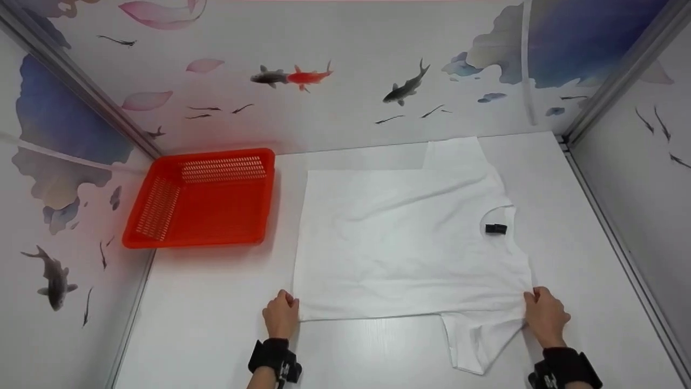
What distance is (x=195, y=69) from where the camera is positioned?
24.87 inches

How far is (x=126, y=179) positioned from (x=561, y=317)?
103.1 centimetres

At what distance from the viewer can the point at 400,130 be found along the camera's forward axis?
2.618 ft

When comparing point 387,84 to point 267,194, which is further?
point 267,194

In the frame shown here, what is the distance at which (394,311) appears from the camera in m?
0.619

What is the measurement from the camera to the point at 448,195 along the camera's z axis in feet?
2.416

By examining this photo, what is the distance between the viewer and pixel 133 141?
2.554 ft

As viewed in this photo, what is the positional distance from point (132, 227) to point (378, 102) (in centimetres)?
67.7

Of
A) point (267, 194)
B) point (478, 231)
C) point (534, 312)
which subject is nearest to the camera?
point (534, 312)

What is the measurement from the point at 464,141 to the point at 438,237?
320 millimetres

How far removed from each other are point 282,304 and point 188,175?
498 millimetres

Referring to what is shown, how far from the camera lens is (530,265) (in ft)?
2.063

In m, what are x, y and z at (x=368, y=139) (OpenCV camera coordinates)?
(0.080, -0.153, 0.810)

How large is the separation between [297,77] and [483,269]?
603mm

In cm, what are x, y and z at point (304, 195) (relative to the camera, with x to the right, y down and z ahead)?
(-10.0, 0.5, 79.7)

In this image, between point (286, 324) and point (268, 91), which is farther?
point (268, 91)

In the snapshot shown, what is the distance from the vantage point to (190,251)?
76.3cm

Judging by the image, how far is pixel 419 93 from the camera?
27.83 inches

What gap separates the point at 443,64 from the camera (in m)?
0.642

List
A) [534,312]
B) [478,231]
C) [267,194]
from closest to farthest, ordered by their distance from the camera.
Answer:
[534,312] → [478,231] → [267,194]

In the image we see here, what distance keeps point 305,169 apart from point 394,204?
0.284 meters

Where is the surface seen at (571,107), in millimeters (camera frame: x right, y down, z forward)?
(601, -223, 744)
